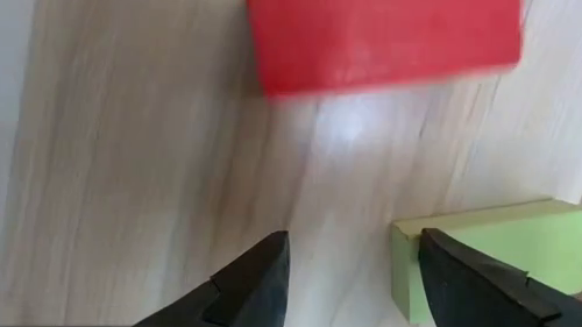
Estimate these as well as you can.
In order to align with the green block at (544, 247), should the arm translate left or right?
Should be right.

